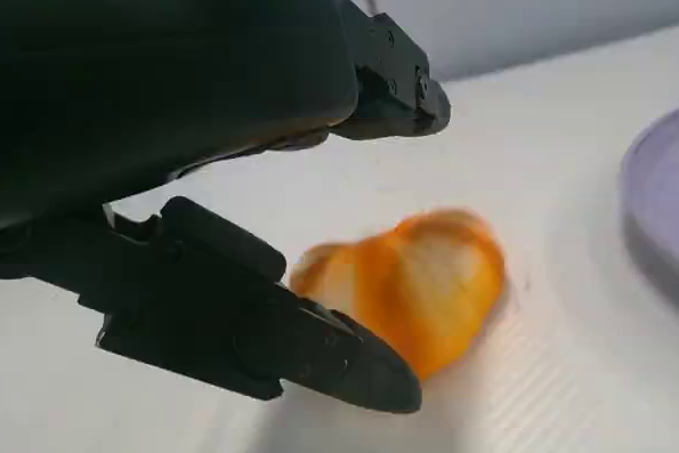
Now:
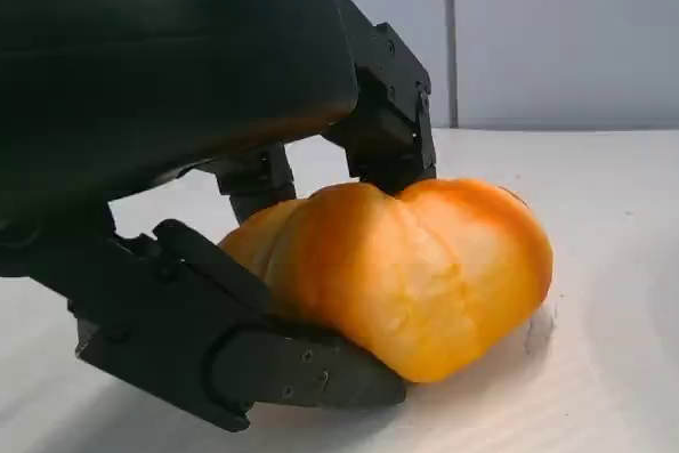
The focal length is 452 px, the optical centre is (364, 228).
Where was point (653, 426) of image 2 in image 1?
[607, 353]
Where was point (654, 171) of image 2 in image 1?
[579, 110]
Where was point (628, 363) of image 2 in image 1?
[585, 309]
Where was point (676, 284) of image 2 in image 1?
[609, 230]
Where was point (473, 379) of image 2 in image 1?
[485, 351]
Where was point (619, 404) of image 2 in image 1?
[584, 343]
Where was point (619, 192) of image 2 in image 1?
[554, 141]
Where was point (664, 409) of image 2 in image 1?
[613, 339]
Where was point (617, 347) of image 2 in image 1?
[577, 297]
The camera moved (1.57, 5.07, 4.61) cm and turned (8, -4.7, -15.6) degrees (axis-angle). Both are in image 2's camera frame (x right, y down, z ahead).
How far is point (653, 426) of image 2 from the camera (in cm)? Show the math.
In image 1: (607, 353)
Lens distortion: small
With the camera's turn undone = (607, 353) rotated by (-8, 4.7, 15.6) degrees = (617, 506)
Parallax in y = 506 - 426 = 80 px
Pixels from centre = 506 - 228 = 278 px
Depth = (focal length * move down - pixels from centre * move ahead) / parallax = (452 * 5.07 - 278 * 4.61) / 80 = (2291.64 - 1281.58) / 80 = 1010.06 / 80 = 12.6 cm
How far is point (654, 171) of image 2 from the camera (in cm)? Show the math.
In image 1: (579, 110)
Lens distortion: small
With the camera's turn undone = (579, 110) rotated by (-8, 4.7, 15.6) degrees = (638, 239)
Parallax in y = 239 - 171 = 68 px
Pixels from centre = 239 - 228 = 11 px
Depth = (focal length * move down - pixels from centre * move ahead) / parallax = (452 * 5.07 - 11 * 4.61) / 68 = (2291.64 - 50.71) / 68 = 2240.93 / 68 = 33.0 cm
